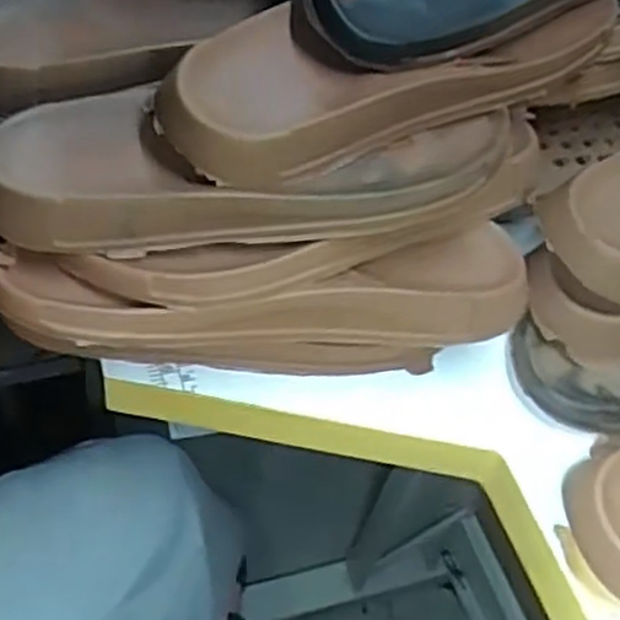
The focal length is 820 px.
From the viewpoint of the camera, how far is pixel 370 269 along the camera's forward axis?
1.471 ft

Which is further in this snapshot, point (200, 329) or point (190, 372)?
point (190, 372)

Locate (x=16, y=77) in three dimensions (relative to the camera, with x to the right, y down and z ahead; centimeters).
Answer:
(-15.8, -12.5, 42.5)

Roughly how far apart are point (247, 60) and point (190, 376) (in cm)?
18.0

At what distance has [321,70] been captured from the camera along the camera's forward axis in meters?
0.422

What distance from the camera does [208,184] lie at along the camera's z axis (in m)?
0.403

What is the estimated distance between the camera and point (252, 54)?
421 millimetres

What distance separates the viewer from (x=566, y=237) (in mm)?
476

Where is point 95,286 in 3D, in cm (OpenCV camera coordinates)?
(-10.7, -1.2, 40.2)

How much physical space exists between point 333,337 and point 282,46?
0.513 ft

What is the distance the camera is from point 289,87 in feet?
1.343

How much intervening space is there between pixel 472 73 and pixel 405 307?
13.6 cm

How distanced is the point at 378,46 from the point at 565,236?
15.2cm

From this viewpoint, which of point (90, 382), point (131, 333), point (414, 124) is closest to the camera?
point (131, 333)

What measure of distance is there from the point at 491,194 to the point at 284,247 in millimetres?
137

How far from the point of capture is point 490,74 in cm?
46.5

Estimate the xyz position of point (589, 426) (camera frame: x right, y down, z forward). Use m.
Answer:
(0.154, 0.064, 0.482)

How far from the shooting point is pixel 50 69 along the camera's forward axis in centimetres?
42.7

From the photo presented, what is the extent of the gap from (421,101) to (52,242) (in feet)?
0.678

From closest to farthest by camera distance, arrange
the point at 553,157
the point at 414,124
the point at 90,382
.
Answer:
1. the point at 414,124
2. the point at 553,157
3. the point at 90,382

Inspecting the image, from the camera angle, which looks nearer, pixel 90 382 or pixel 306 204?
pixel 306 204

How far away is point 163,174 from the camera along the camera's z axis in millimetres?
402

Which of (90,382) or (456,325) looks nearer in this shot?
(456,325)
